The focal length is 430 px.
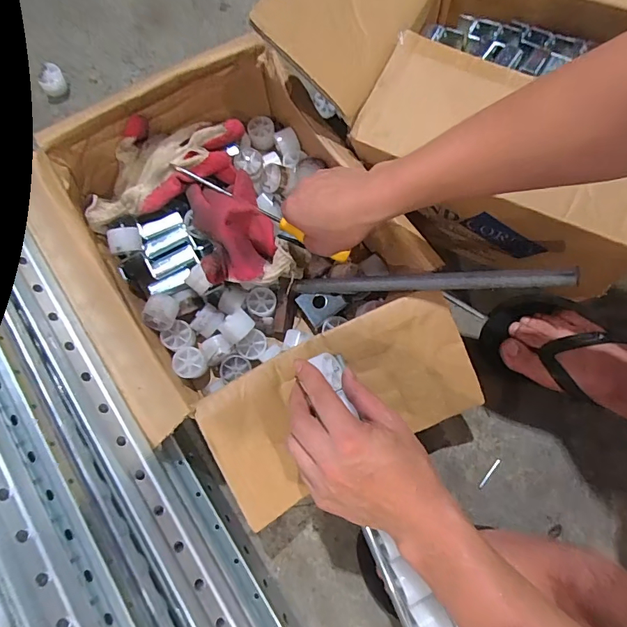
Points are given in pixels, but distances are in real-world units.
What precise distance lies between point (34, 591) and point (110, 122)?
0.449 meters

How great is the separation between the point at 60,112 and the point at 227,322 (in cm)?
44.2

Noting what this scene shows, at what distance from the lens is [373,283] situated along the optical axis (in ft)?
1.431

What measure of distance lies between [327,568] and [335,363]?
0.774ft

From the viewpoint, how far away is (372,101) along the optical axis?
1.434ft

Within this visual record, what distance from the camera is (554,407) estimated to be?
1.632 feet

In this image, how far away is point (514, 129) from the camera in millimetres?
275

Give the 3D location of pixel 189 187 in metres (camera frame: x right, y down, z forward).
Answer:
(-0.146, -0.148, 0.502)

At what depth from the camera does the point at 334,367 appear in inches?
14.66

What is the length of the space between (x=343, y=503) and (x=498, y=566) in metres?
0.108

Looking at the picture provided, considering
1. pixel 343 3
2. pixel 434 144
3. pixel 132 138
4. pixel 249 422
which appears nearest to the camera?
pixel 434 144

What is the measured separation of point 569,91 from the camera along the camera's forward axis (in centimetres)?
25.2

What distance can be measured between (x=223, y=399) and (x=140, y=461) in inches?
4.08

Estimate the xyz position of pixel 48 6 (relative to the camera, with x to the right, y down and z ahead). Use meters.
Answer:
(-0.434, -0.503, 0.698)

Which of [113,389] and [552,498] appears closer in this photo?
[113,389]

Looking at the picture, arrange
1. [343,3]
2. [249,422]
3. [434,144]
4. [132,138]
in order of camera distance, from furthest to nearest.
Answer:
[132,138] → [343,3] → [249,422] → [434,144]

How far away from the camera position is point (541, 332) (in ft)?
1.578

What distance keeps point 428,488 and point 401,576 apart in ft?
0.314

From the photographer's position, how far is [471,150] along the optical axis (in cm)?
29.6

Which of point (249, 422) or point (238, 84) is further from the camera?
point (238, 84)

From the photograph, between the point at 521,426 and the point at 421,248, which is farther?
the point at 521,426

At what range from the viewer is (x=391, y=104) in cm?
43.5

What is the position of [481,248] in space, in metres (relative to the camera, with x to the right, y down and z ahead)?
(0.191, -0.074, 0.484)
